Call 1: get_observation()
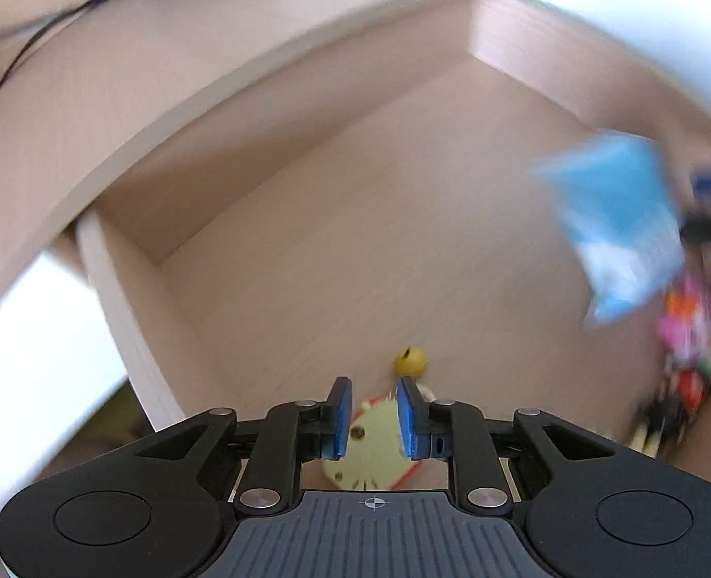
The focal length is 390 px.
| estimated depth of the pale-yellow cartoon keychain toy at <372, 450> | 20.0 centimetres |
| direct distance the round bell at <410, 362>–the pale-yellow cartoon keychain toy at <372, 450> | 5.5 centimetres |
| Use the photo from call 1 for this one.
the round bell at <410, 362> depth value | 21.5 centimetres |
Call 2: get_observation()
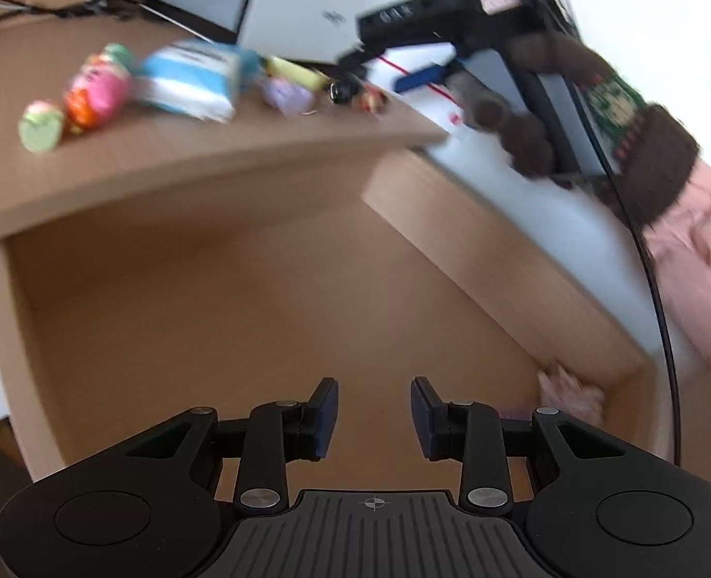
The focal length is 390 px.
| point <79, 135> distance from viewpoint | 17.7 centimetres |
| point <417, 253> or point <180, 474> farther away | Point <417, 253> |
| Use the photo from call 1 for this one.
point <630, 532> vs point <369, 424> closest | Point <630, 532> |
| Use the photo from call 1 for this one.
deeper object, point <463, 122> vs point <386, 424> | Point <463, 122> |
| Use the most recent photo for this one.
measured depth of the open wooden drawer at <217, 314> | 28.7 centimetres |
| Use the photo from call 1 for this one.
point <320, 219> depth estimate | 26.9 centimetres |
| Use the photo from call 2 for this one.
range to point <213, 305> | 28.9 centimetres |
